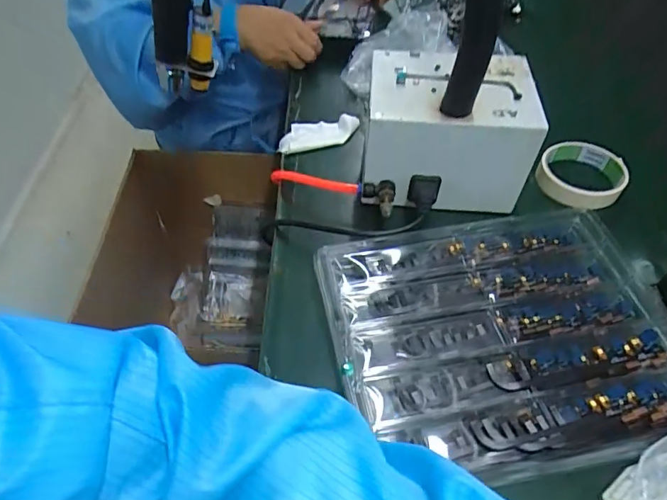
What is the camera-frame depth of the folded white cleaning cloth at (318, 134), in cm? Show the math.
Opposite edges: (279, 141), (359, 125)
Real size across the line of sight: about 10.0 cm
Apparent size = sqrt((359 - 279)^2 + (141 - 125)^2) = 82 px
Focal length: about 470 px
Distance from the camera = focal length * real size / apparent size = 470 * 10.0 / 82 = 57.3 cm
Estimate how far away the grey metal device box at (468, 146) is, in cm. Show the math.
Opposite edges: (367, 129), (549, 129)
Real size across the line of sight: about 18.8 cm
Apparent size = 549 - 367 = 182 px
Distance from the camera = focal length * real size / apparent size = 470 * 18.8 / 182 = 48.5 cm
